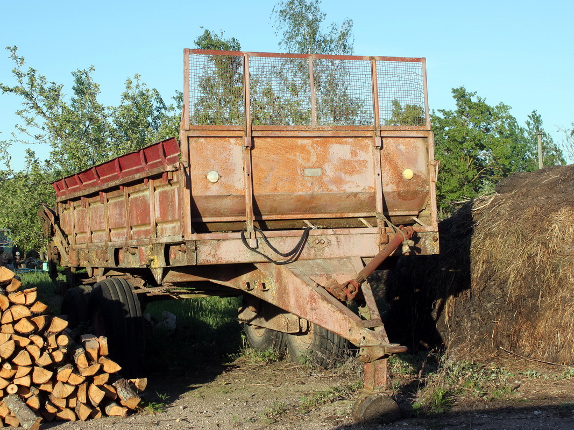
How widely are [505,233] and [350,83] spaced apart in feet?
8.55

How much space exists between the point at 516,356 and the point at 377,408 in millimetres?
2845

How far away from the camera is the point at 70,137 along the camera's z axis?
1680cm

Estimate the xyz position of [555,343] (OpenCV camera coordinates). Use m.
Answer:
(2.84, 1.36, 6.37)

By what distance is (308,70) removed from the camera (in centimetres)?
565

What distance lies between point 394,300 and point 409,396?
2988 mm

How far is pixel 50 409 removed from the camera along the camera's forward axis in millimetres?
4931

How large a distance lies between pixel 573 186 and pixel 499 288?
1621 mm

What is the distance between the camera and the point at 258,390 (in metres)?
6.09

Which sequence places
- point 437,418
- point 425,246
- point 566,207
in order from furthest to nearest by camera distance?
point 566,207 → point 425,246 → point 437,418

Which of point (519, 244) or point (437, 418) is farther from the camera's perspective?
point (519, 244)

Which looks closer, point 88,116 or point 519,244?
point 519,244

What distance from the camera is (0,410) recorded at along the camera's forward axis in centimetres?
480

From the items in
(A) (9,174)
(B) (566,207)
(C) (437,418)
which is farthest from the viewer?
(A) (9,174)

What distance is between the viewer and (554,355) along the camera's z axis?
6358mm

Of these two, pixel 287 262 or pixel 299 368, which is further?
pixel 299 368

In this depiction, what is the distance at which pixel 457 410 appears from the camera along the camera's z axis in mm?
4800

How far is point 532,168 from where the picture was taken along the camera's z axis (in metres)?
31.6

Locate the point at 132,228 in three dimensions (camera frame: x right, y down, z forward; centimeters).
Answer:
(-161, 14, 623)

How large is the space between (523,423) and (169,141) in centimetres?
361

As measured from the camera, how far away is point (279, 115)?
554 centimetres

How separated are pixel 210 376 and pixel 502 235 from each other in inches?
146

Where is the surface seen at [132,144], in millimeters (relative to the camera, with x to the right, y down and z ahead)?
(-4482, -2031, 17341)
